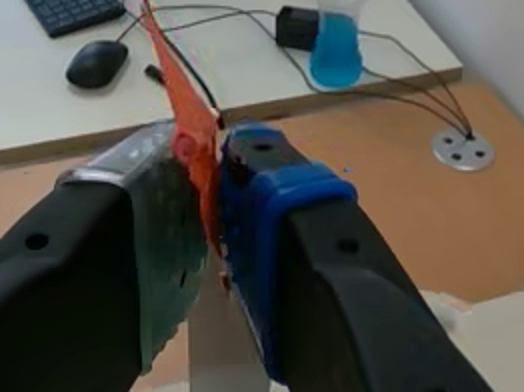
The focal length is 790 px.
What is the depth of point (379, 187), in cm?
88.5
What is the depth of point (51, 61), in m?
1.031
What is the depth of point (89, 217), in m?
0.094
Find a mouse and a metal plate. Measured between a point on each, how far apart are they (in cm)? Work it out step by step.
Mouse: at (101, 61), depth ≈ 99.3 cm
Metal plate: at (455, 151), depth ≈ 93.3 cm
Difference across the image ≈ 45.0 cm
Depth difference = 99.3 - 93.3 = 6.0 cm
Total distance = sqrt(difference across the image^2 + depth difference^2) = sqrt(45.0^2 + 6.0^2) = 45.4 cm
